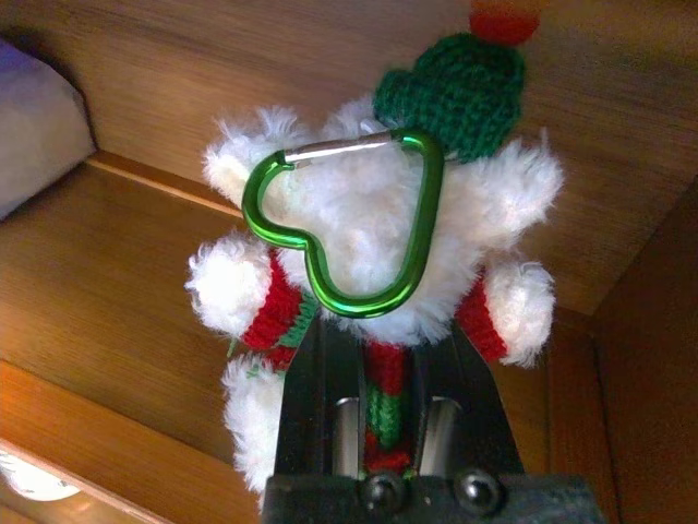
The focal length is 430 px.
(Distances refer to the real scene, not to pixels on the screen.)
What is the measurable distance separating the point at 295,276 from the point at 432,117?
1.62 inches

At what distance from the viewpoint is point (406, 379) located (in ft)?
0.260

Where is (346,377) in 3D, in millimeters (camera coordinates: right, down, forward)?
(1, 20, 74)

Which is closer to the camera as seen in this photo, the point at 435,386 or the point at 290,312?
the point at 435,386

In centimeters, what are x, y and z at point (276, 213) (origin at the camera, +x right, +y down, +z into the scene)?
(-1.3, -1.0, 8.8)

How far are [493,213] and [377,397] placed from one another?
0.042 metres

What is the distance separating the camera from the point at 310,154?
0.084 metres

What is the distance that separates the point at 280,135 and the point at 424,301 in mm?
46

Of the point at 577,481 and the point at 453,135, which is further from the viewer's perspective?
the point at 453,135

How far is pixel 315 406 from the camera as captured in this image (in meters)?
0.071

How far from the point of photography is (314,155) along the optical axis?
84mm

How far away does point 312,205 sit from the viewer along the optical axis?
0.084m

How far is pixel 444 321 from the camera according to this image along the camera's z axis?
80 mm

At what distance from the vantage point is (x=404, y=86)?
0.083 metres

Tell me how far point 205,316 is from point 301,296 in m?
0.023

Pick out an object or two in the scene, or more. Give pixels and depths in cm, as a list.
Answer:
- toy (375, 255): 7.7 cm
- green heart-shaped carabiner (345, 225): 7.9 cm

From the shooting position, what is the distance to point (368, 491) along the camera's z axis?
0.058 meters
